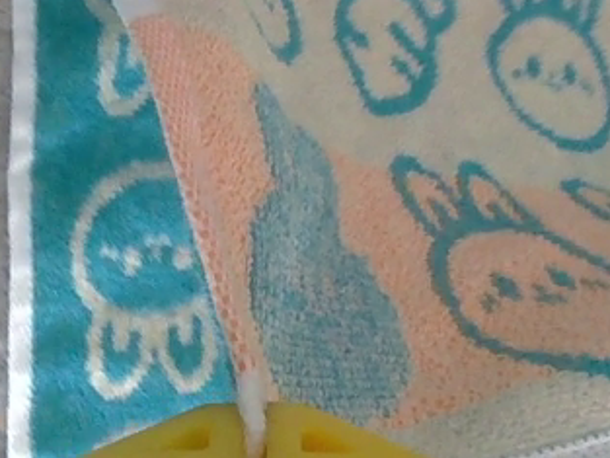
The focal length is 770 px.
I want to know how far point <137, 156> is from the camera. Roughly 20.7 cm.
What's the range from the camera to point <57, 10>? Roughly 19.0 cm.
Could you tell me how far apart point <137, 156> and point <67, 71> really are? Roughly 3.0 cm.
At what distance from the camera does point <67, 71> appear? Roughly 19.4 cm.
distance from camera to point <468, 156>? Roughly 19.8 cm.
what is distance of point <156, 246> to the camera Roughly 21.4 cm.
Point <151, 318>: less than 40 cm from camera? Reply YES or NO. YES.
